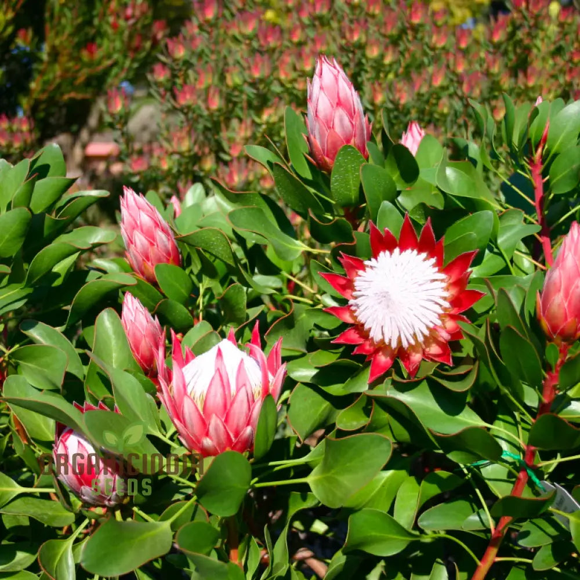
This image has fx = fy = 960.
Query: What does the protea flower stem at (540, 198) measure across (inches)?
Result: 0.4 in
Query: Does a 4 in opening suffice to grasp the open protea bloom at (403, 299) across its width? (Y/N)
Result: N
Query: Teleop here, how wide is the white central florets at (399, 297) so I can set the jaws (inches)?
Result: 3.4 in
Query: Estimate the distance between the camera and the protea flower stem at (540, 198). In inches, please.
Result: 39.0 in
